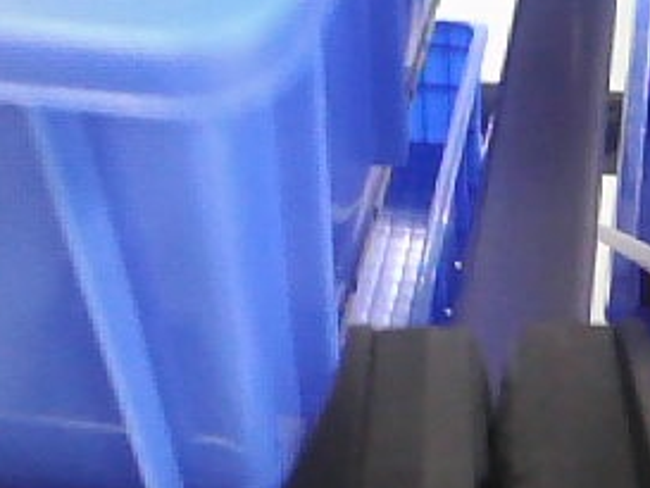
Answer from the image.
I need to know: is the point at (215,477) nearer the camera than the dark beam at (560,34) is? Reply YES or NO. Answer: YES
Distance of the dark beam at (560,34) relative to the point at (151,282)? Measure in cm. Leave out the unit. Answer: 22.7
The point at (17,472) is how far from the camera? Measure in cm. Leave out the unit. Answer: 31.2
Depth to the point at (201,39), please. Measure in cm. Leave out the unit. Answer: 19.0
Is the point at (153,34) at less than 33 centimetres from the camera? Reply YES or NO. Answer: YES
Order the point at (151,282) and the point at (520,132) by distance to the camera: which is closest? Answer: point at (151,282)
